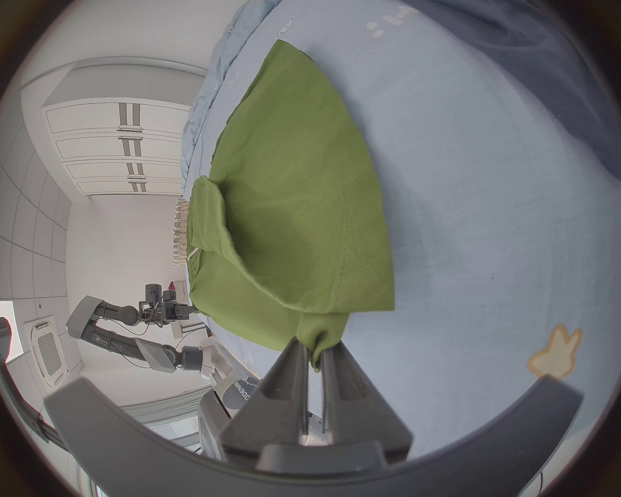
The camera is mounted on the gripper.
Of point (271, 217) and point (428, 233), which has the smaller depth?
Point (428, 233), by the look of it.

Please estimate how far point (352, 115) lies from point (401, 232). A rough figure will do.
The distance is about 8 centimetres.

Work out which of point (233, 101) and point (434, 347) is closer to the camera.
Point (434, 347) is the nearer one.

Estimate depth: point (402, 133). A rough figure will do.
Its depth is about 7 centimetres.

I'd like the distance from the camera to point (352, 115). A rough figure will do.
It's 9 centimetres away.

what is distance between point (428, 233) and point (434, 347)
A rough figure will do.
Looks like 6 centimetres.

Please tell me the depth of point (401, 232) as seen from the camera. A rough figure will do.
Close to 8 centimetres.

I'd like to know the distance between point (402, 133) and point (233, 101). A rough figure will do.
~40 centimetres

